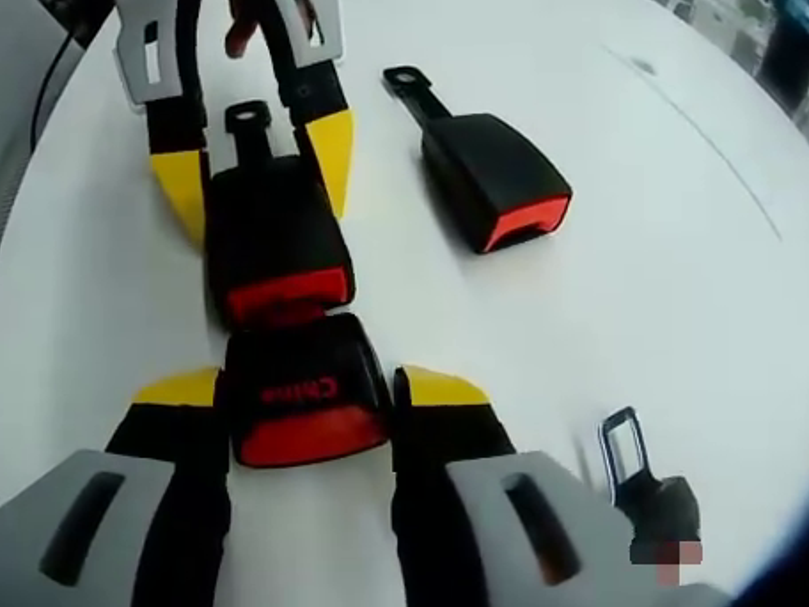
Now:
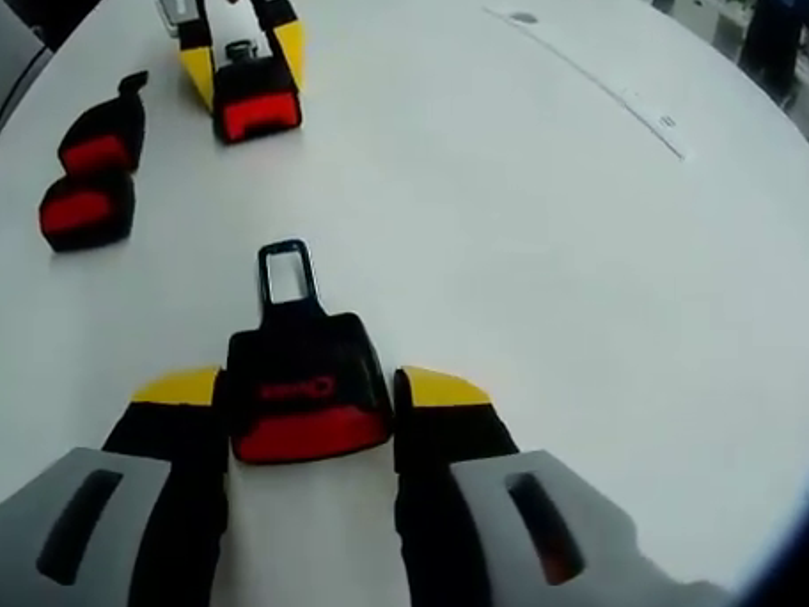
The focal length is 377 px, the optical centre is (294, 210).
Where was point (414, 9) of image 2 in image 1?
[538, 33]
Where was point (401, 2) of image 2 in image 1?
[520, 21]
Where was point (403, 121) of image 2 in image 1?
[615, 201]
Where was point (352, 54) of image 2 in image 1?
[520, 92]
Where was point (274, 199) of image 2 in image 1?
[546, 323]
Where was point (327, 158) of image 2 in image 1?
[575, 257]
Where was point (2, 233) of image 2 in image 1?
[76, 362]
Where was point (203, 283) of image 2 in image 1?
hidden
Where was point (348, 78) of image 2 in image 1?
[538, 131]
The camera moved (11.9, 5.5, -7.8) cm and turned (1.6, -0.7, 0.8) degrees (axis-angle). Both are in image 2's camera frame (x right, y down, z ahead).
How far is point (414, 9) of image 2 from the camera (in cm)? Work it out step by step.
In image 1: (538, 33)
Lens distortion: too large to triangulate
Depth ~ 38.7 cm
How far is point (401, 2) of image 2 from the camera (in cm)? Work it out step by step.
In image 1: (520, 21)
Lens distortion: too large to triangulate
Depth ~ 40.8 cm
